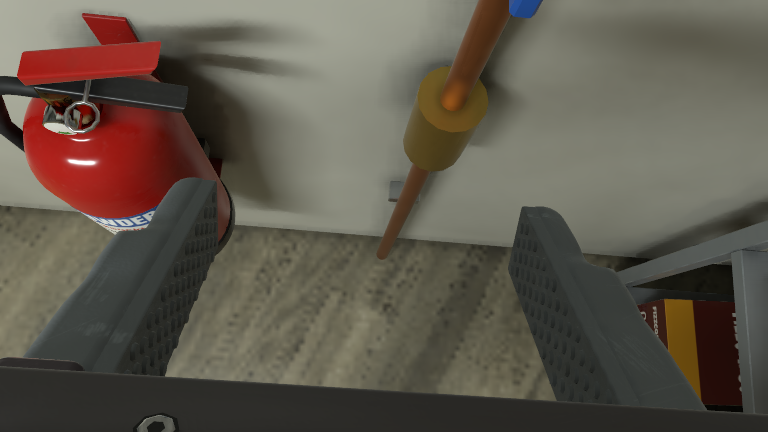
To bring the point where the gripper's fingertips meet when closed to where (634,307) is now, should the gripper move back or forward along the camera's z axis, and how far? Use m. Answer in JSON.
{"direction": "back", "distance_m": 0.041}

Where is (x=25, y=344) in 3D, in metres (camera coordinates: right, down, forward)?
(-0.741, 0.265, 1.283)

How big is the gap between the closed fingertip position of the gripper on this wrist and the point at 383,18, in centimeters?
42.1

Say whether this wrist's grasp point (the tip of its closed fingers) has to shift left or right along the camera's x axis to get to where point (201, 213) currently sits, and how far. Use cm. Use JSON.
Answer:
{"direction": "left", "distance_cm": 3.8}

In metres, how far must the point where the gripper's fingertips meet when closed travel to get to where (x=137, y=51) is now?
0.34

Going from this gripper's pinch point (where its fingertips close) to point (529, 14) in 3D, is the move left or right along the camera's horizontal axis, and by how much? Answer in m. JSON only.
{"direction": "right", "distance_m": 0.091}

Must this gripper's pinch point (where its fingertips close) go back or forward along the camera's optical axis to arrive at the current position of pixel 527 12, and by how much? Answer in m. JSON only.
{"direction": "forward", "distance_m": 0.205}

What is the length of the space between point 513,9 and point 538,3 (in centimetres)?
1.6

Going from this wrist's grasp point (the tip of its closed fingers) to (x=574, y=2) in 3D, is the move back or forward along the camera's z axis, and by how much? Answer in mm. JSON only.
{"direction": "forward", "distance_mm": 342}

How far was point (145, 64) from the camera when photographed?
0.43 m

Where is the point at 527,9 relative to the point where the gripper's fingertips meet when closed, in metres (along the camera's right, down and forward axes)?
(0.089, -0.124, 0.202)

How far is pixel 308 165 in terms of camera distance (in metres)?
0.95

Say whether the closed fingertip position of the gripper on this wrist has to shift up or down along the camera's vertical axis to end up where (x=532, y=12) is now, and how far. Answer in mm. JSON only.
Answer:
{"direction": "up", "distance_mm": 123}

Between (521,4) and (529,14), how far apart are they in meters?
0.01

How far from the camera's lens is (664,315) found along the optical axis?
45.98 inches

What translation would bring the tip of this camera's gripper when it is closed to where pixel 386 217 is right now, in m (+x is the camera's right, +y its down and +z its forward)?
(0.009, 0.000, 1.067)

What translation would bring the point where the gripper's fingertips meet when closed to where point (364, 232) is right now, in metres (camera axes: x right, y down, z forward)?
(-0.039, 0.034, 1.210)

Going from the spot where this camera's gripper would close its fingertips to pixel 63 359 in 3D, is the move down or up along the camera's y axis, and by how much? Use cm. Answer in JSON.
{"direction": "down", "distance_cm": 1.9}

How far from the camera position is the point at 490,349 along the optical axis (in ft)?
4.47

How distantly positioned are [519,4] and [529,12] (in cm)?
1.0
